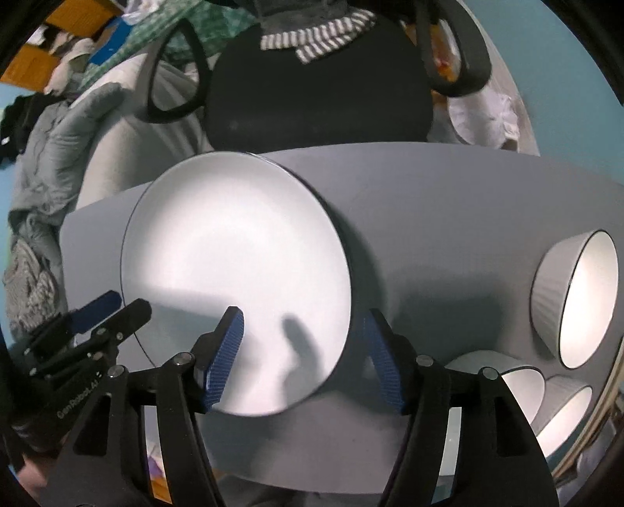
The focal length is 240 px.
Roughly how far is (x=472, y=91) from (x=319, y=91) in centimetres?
26.7

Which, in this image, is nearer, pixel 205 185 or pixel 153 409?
pixel 205 185

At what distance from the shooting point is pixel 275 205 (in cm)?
13.9

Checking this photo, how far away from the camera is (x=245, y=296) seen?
16.3cm

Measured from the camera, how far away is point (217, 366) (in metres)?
0.08

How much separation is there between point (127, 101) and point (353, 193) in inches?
33.84

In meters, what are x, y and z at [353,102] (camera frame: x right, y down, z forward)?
(0.091, -0.266, 0.359)

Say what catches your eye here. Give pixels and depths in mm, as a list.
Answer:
- table [429,214]: 150 mm

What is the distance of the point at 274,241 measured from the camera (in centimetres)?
15.1

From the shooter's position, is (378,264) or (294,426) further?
(294,426)

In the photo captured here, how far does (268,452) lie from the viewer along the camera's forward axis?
0.643 feet

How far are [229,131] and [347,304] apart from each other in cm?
42.4

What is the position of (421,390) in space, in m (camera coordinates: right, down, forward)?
(0.037, 0.043, 0.060)

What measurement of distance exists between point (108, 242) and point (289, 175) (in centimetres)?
25.1

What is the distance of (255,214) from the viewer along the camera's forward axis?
150 millimetres

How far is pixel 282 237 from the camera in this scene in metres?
0.15

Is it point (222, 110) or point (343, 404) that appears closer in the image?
point (343, 404)

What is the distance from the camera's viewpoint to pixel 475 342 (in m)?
0.15
